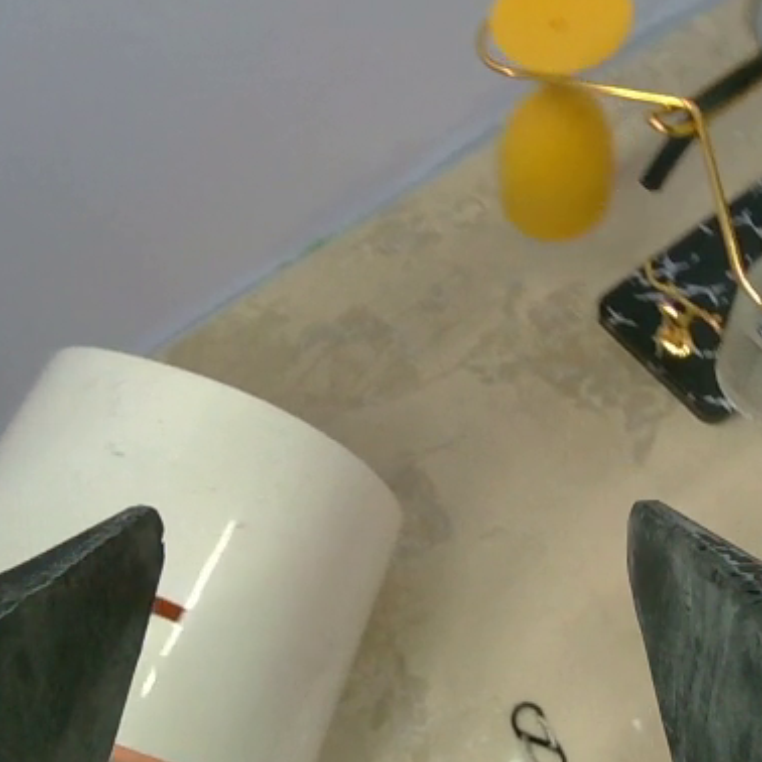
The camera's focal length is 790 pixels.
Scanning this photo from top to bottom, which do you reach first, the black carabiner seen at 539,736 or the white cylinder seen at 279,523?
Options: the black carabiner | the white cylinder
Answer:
the white cylinder
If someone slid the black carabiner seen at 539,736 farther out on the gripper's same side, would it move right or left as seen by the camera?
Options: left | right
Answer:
right
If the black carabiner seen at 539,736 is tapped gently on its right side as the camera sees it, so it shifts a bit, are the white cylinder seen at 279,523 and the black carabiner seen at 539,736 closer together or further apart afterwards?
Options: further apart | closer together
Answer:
closer together
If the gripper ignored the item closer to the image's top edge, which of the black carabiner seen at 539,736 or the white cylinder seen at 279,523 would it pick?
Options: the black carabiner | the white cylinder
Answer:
the black carabiner
